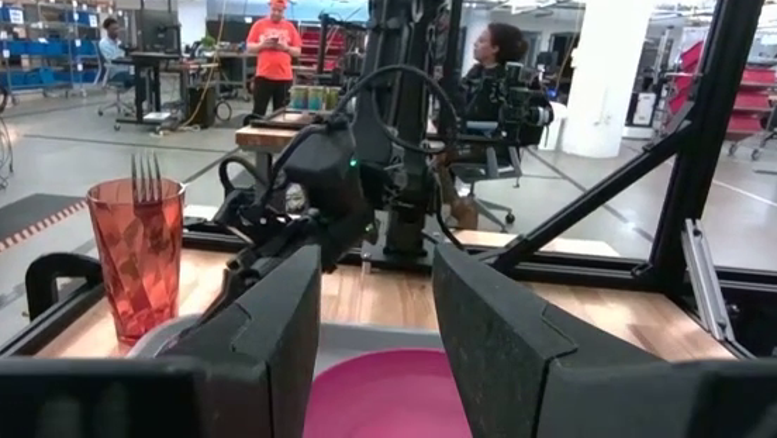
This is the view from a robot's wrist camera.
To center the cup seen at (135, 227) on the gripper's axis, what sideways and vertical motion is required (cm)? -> left 20.7 cm; down 12.8 cm
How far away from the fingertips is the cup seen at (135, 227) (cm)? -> 38.4 cm
